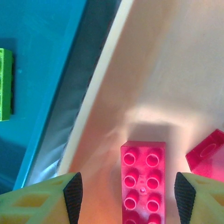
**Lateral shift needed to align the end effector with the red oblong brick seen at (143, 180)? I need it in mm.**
right 11 mm

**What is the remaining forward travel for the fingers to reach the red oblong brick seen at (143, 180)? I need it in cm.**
around 3 cm

